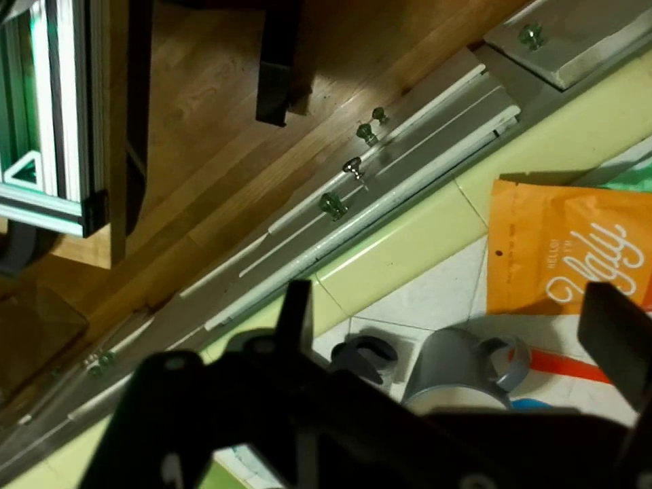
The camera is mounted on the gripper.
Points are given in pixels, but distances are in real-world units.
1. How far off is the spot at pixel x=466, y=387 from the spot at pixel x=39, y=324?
172.3 centimetres
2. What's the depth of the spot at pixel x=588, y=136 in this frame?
36.8 centimetres
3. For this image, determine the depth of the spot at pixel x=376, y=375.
43.5 centimetres
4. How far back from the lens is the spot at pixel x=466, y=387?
36.8 centimetres
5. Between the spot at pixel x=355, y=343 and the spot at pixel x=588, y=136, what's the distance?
26.6 centimetres
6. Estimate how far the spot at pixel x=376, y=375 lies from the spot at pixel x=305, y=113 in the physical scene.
103.5 centimetres
